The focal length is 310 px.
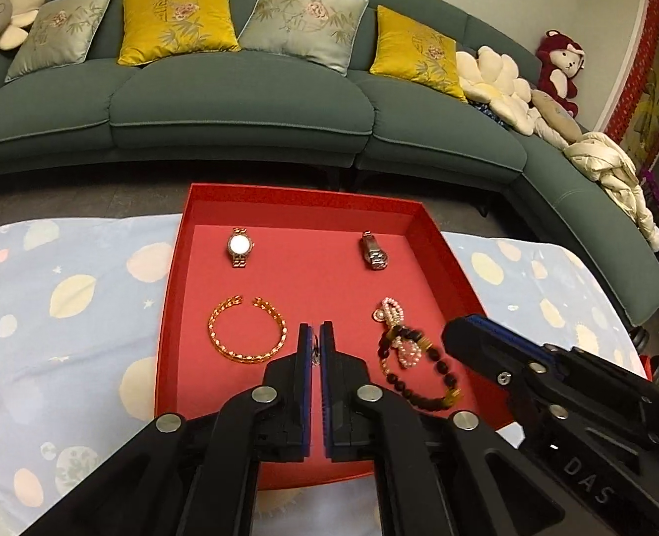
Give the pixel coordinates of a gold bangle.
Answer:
(247, 334)

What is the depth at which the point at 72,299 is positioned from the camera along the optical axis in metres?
0.19

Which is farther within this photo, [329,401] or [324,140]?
[324,140]

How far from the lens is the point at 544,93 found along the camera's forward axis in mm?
1256

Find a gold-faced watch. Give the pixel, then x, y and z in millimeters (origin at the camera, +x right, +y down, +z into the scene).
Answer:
[239,247], at (-77, -17, 255)

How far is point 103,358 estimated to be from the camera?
0.17 m

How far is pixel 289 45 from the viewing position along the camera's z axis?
855 millimetres

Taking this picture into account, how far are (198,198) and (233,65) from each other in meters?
0.70

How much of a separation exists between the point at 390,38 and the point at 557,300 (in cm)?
111.4

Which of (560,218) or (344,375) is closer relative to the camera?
(344,375)

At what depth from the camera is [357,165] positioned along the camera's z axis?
91.2 cm

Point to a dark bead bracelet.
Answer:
(413, 371)

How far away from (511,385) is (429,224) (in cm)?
23.2

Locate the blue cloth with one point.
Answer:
(41, 321)

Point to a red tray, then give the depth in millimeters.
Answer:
[175, 272], 192 millimeters

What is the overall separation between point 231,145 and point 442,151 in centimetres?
60.9

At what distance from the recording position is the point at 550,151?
1015 mm

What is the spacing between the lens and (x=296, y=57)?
2.909 ft

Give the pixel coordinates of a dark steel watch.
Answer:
[374,252]

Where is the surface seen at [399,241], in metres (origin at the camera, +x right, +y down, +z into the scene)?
(0.080, -0.029, 0.340)

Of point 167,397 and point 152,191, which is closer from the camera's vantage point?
point 167,397

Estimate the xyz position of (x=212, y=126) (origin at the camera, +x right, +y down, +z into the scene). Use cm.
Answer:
(-27.7, -33.5, 63.9)

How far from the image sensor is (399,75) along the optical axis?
0.97 meters
